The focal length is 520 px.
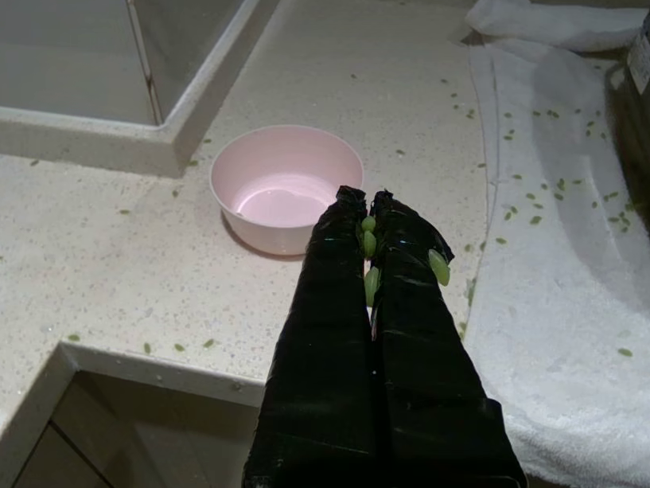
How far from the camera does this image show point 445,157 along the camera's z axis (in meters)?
0.491

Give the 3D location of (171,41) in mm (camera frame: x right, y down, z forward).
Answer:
(-130, -171, 435)

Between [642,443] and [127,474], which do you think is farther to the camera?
[127,474]

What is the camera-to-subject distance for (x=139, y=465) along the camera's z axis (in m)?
0.526

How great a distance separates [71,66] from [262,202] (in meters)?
0.184

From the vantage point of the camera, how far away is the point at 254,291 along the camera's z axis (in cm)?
37.9

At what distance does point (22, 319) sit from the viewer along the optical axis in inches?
14.01

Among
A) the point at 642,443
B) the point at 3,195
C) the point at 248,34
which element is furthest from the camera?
the point at 248,34

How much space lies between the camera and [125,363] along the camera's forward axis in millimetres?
349

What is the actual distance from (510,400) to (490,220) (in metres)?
0.162

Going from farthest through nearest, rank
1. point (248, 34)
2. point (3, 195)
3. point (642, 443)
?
point (248, 34), point (3, 195), point (642, 443)

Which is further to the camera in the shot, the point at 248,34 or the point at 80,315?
the point at 248,34

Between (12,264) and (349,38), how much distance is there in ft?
1.491

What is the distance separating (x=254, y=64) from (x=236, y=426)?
0.394m

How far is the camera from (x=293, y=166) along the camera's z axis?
1.527 feet

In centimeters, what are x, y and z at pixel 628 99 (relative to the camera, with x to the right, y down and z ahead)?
(27.0, -12.9, 46.7)

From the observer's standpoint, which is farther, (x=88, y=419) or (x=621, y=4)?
(x=621, y=4)

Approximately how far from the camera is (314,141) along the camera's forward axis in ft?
1.481

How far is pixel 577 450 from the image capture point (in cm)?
30.8

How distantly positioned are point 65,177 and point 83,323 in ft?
0.517

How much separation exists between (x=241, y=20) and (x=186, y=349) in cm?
40.9

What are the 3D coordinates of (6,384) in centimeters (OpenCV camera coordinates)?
(-20.6, 9.1, 32.5)

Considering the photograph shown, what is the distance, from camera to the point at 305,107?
538mm
